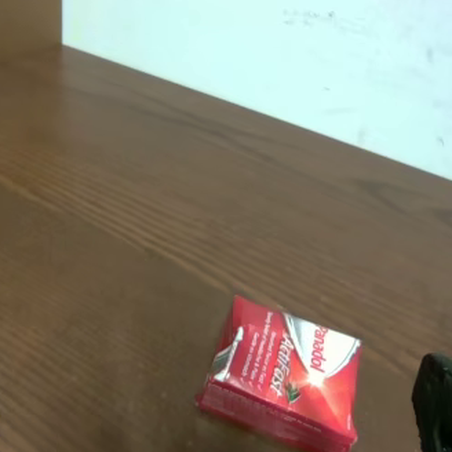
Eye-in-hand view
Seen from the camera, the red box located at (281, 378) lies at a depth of 9.8 inches.
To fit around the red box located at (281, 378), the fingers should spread 3.1 inches.
